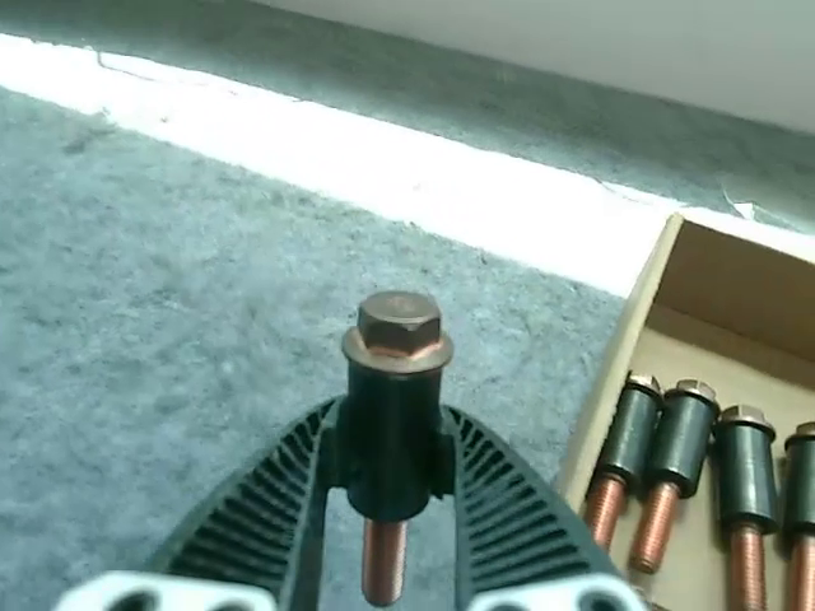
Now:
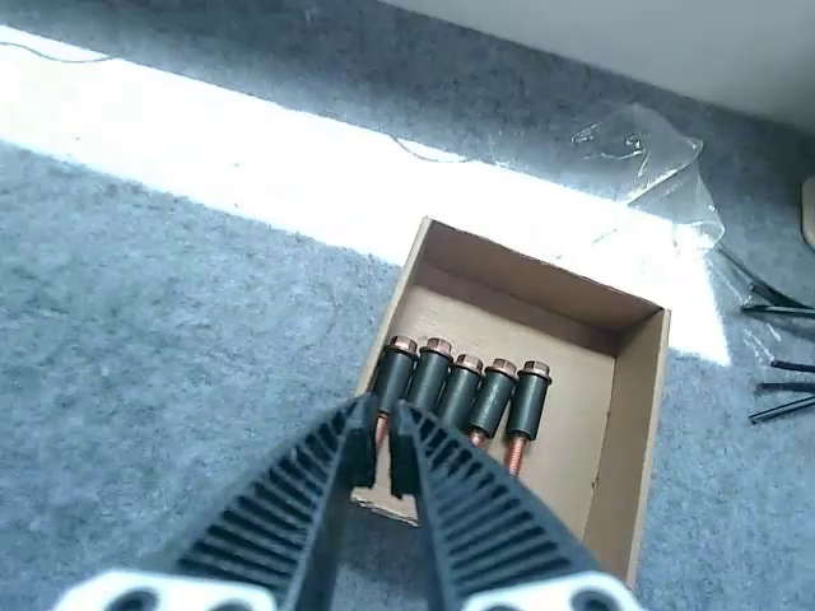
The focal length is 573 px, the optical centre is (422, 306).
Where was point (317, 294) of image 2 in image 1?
[508, 321]
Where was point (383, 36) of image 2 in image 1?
[579, 101]
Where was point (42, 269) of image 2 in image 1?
[184, 260]
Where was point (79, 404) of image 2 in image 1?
[184, 408]
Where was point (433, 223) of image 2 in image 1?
[685, 224]
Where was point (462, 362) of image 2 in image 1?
[738, 415]
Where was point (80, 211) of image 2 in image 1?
[239, 214]
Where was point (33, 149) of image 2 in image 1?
[209, 159]
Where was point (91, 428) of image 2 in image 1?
[190, 441]
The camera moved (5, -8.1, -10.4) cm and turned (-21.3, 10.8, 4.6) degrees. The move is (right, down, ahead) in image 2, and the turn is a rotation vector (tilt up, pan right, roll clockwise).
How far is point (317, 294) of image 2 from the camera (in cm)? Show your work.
Match in image 1: (508, 321)
Lens distortion: small
With the camera's turn undone = (508, 321) rotated by (21.3, -10.8, -4.6) degrees = (392, 97)
Parallax in y = 97 - 294 = -197 px
Pixels from centre = 97 - 306 = -209 px
Depth = (focal length · move down - pixels from centre · move ahead) / parallax = (573 · (-8.1) - (-209) · (-10.4)) / (-197) = (-4641.3 - 2173.6) / (-197) = -6814.9 / (-197) = 34.6 cm
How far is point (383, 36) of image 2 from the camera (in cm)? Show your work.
Match in image 1: (579, 101)
Lens distortion: small
With the camera's turn undone = (579, 101) rotated by (21.3, -10.8, -4.6) degrees = (460, -189)
Parallax in y = -189 - 36 = -225 px
Pixels from centre = -189 - 306 = -495 px
Depth = (focal length · move down - pixels from centre · move ahead) / parallax = (573 · (-8.1) - (-495) · (-10.4)) / (-225) = (-4641.3 - 5148) / (-225) = -9789.3 / (-225) = 43.5 cm
